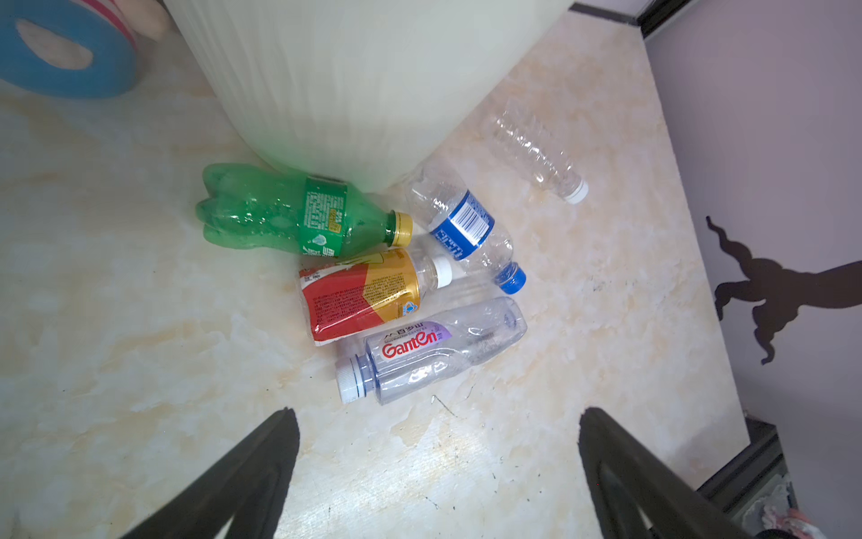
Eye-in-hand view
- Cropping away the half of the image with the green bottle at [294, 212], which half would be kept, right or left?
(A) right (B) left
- A
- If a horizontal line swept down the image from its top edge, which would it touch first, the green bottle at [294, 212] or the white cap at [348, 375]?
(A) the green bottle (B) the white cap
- A
